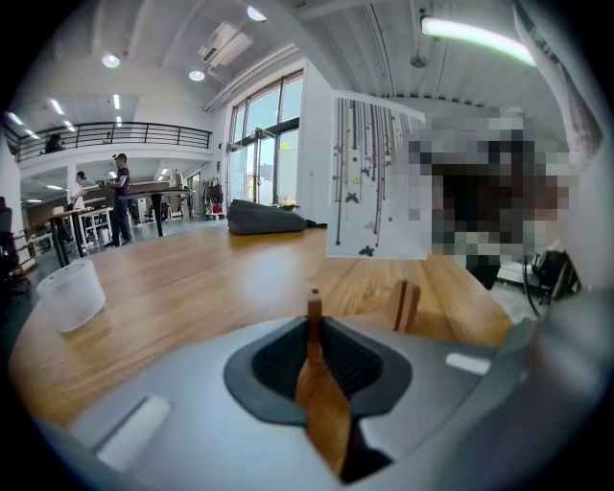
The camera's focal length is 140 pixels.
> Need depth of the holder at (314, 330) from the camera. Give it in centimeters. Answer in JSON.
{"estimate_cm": 8.4}
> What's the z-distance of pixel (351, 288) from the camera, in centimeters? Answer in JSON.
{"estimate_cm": 22.2}
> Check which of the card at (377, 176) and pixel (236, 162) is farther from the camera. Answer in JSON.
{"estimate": "pixel (236, 162)"}
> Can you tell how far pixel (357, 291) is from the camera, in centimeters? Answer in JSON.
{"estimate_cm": 21.4}
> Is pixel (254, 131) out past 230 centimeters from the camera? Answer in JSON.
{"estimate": true}
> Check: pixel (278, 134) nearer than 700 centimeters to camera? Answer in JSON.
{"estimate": true}
